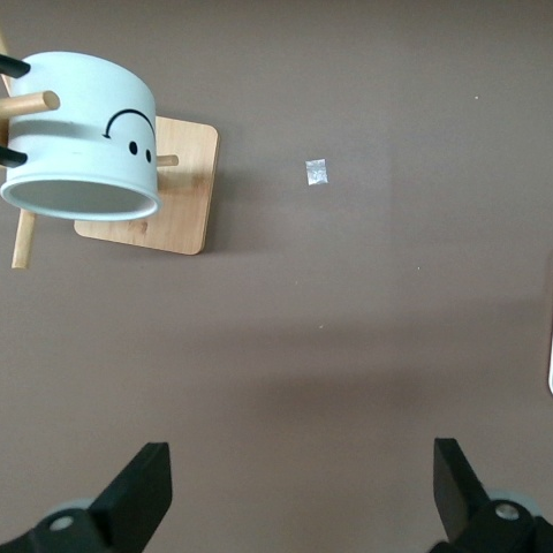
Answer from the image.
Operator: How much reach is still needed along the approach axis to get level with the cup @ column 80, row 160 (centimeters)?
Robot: 11.7 cm.
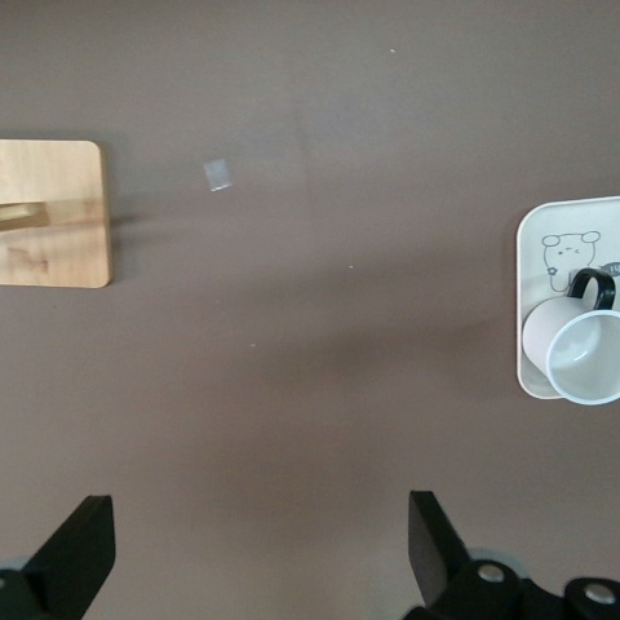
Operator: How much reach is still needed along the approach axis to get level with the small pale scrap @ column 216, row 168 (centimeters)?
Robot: 39.3 cm.
